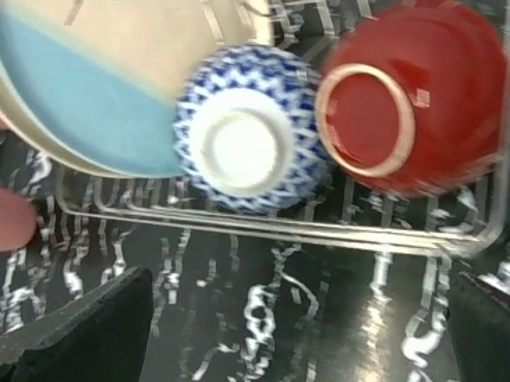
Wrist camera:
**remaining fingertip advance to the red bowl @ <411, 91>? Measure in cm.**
~13.8 cm

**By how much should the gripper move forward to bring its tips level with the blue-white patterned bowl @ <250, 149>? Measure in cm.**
~16.1 cm

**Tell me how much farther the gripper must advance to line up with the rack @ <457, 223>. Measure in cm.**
~15.1 cm

